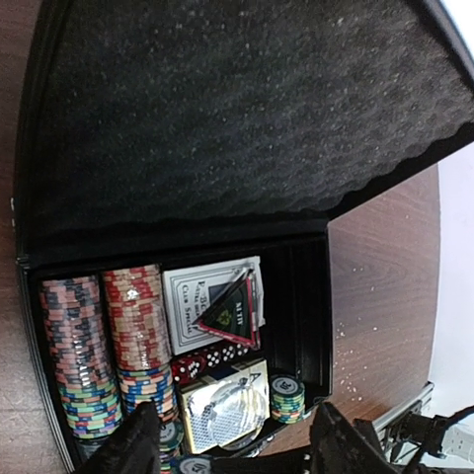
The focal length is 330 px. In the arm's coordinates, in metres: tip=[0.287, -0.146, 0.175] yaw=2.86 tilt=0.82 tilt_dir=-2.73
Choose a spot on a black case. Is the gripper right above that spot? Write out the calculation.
Black case: pixel (310, 104)
Going straight down, the gripper lands at: (105, 339)
Gap right in the image ≈ 0.049 m
Gap up in the image ≈ 0.120 m
Image right, in the arm's axes = (cos(yaw), sin(yaw)) = (cos(2.86), sin(2.86)) = (-0.961, 0.278)
Image up, in the arm's axes = (-sin(yaw), cos(yaw)) = (-0.278, -0.961)
Move = gap right × image right + gap up × image up = 0.049 × (-0.961, 0.278) + 0.120 × (-0.278, -0.961) = (-0.080, -0.102) m
Goal = tip + move = (0.287, -0.146) + (-0.080, -0.102) = (0.207, -0.248) m
Length of the move = √((-0.080)² + (-0.102)²) = 0.130 m
Lined up (within 0.02 m)? 0.130 ≥ 0.02, so no
